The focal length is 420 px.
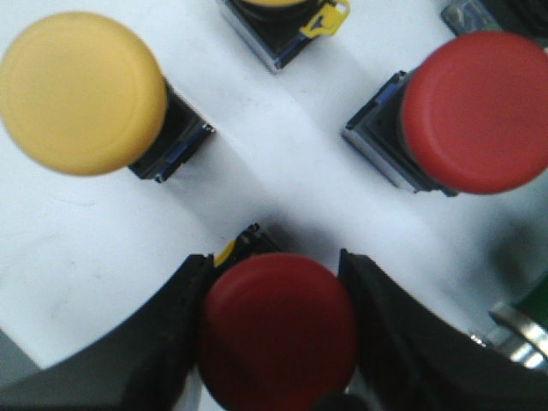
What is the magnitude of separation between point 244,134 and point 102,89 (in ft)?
0.263

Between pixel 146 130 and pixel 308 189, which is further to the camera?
pixel 308 189

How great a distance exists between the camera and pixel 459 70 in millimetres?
95

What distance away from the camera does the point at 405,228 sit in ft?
0.566

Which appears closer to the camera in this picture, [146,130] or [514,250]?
[146,130]

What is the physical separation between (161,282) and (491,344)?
120 mm

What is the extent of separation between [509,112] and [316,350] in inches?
2.72

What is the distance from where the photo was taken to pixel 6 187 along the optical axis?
169 millimetres

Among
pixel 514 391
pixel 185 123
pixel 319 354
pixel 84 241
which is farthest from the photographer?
pixel 84 241

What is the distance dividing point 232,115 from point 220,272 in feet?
0.216

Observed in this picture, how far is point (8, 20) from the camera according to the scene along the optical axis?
6.60 inches

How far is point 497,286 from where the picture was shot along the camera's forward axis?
17.4cm

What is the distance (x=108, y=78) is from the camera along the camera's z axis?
3.72 inches

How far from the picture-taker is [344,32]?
0.169 meters

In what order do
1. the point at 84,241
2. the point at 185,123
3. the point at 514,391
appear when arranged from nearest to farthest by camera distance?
the point at 514,391 → the point at 185,123 → the point at 84,241

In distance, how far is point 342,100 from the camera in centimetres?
17.0

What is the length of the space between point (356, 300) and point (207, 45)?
4.53 inches

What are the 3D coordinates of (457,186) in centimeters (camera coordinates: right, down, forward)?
(4.3, 0.0, 9.9)

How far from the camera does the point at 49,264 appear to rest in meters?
0.171

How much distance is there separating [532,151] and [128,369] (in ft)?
0.309

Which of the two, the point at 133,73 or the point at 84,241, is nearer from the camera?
the point at 133,73

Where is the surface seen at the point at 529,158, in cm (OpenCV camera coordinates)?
(5.8, -0.6, 9.7)

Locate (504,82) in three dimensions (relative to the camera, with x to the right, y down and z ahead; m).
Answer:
(0.052, -0.023, 0.095)
